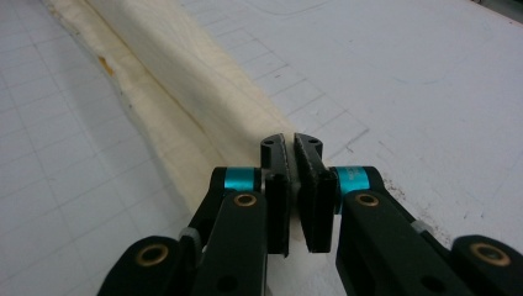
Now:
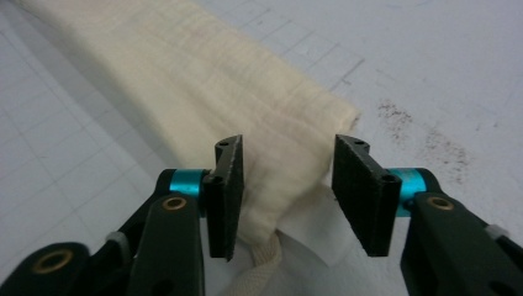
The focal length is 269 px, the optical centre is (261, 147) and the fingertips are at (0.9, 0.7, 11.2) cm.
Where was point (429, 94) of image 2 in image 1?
[425, 174]
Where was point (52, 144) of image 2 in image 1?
[63, 167]
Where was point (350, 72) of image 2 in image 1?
[355, 140]
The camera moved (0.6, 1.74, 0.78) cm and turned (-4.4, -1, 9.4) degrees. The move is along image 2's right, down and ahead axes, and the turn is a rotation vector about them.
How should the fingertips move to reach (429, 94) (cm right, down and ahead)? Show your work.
Same point in image 1: (425, 174)
Lens distortion: small
Corrected for the turn = (425, 174) rotated by (4.4, 1, -9.4) degrees = (432, 126)
Shift in y = 126 - 94 = 32 px
Pixels from centre = 126 - 147 = -21 px
Depth = (focal length · move down - pixels from centre · move ahead) / shift = (269 · 1.74 - (-21) · 0.78) / 32 = (468.06 - (-16.38)) / 32 = 484.44 / 32 = 15.1 cm
Right of the camera ≈ 9.6 cm
Down from the camera ≈ -3.0 cm
From the fingertips = (right, down, depth) - fingertips = (9.6, -3.0, 15.1) - (0.9, 0.7, 11.2) = (8.7, -3.7, 3.9) cm
Between the fingers? no
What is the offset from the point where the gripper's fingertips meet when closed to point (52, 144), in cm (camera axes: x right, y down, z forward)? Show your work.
Same point in image 1: (63, 167)
Lens distortion: small
Corrected for the turn = (63, 167) rotated by (4.4, 1, -9.4) degrees = (76, 177)
Shift in y = 177 - 144 = 33 px
Pixels from centre = 177 - 147 = 30 px
Depth = (focal length · move down - pixels from centre · move ahead) / shift = (269 · 1.74 - 30 · 0.78) / 33 = (468.06 - 23.4) / 33 = 444.66 / 33 = 13.5 cm
Right of the camera = (x - centre x) · depth / focal length = (52 - 261) · 13.5 / 269 = -10.5 cm
Down from the camera = (y - centre y) · depth / focal length = (144 - 147) · 13.5 / 269 = -0.2 cm
From the fingertips = (right, down, depth) - fingertips = (-10.5, -0.2, 13.5) - (0.9, 0.7, 11.2) = (-11.4, -0.9, 2.3) cm
Between the fingers? no
